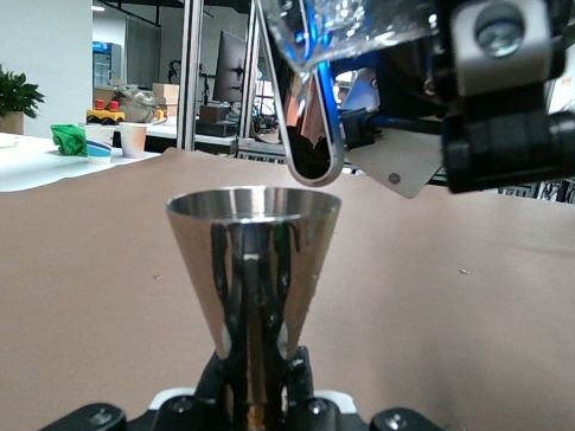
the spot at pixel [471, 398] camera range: 12.6 in
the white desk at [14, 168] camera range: 36.5 in
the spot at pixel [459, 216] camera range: 35.9 in
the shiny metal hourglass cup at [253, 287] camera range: 4.3 in
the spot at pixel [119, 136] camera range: 49.3 in
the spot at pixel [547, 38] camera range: 4.8 in
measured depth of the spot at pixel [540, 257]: 26.9 in
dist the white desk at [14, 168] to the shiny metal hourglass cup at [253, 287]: 39.0 in
